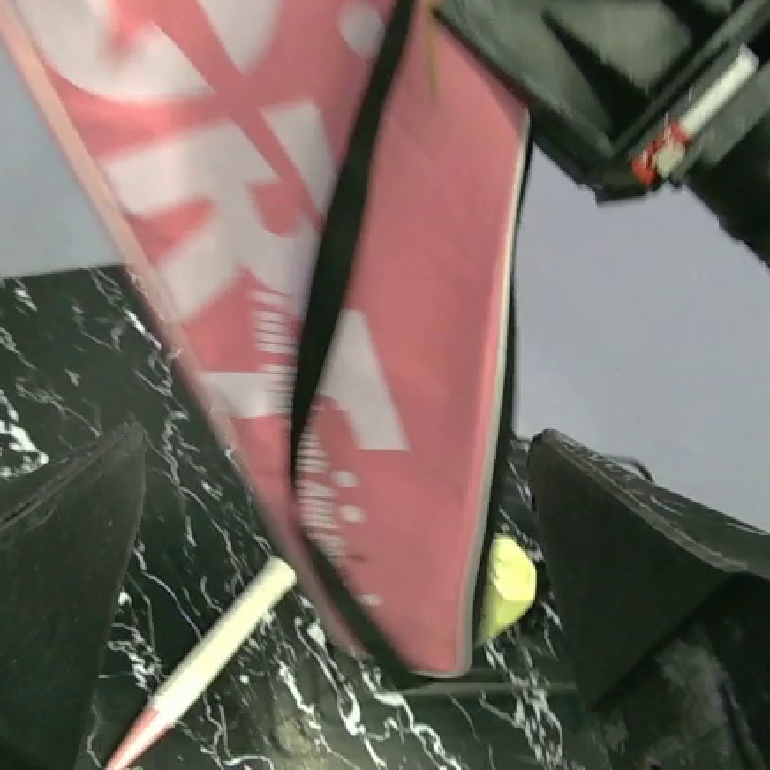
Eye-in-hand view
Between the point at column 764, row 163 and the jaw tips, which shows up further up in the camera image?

the point at column 764, row 163

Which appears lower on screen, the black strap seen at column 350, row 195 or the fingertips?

the fingertips

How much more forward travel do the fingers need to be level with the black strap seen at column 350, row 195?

13.7 cm

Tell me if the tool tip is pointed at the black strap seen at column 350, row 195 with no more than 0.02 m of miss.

no

